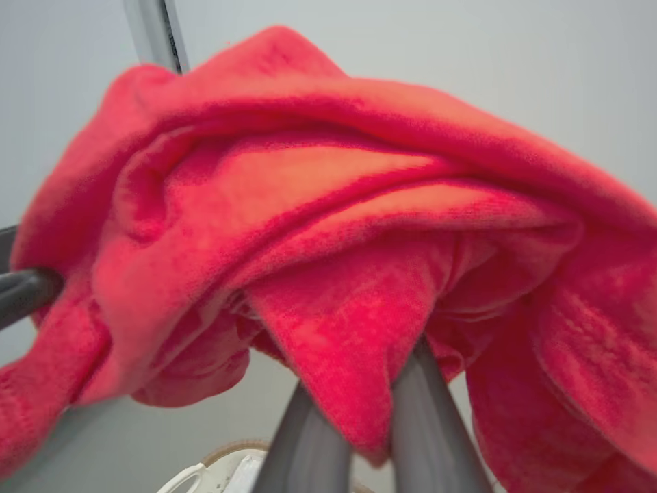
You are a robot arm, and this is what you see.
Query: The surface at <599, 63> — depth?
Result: 39.1 centimetres
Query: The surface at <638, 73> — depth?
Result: 37.5 centimetres
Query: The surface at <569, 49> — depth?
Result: 40.1 centimetres
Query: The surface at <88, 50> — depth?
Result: 52.2 centimetres
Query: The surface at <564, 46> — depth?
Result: 40.2 centimetres
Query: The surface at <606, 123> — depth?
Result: 41.6 centimetres
